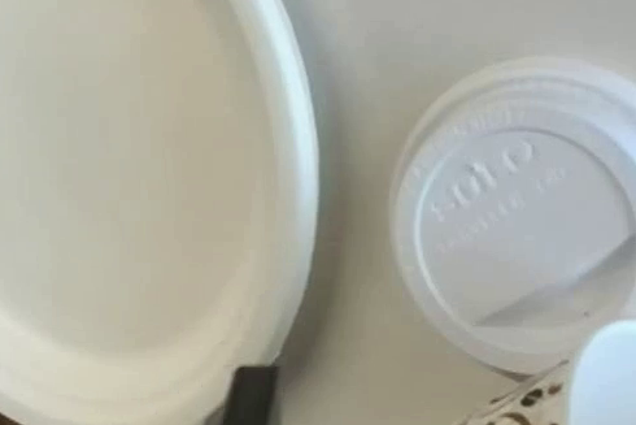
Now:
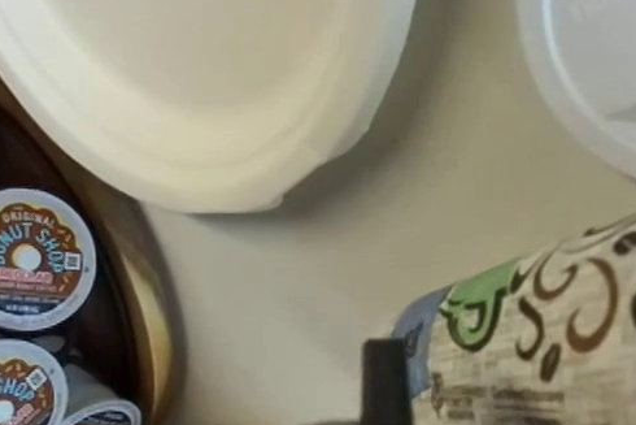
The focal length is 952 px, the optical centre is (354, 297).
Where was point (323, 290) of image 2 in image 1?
out of view
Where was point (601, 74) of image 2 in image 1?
[466, 293]
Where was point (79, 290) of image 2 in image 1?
out of view
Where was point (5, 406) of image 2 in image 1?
out of view
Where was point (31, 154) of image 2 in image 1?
out of view
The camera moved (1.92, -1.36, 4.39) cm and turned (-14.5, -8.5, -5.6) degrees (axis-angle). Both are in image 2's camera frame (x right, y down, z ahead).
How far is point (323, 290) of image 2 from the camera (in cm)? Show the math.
Match in image 1: out of view, so can't triangulate
Depth by eye ≈ 32.8 cm
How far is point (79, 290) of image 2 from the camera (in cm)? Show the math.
Match in image 1: out of view, so can't triangulate
Depth by eye ≈ 35.1 cm
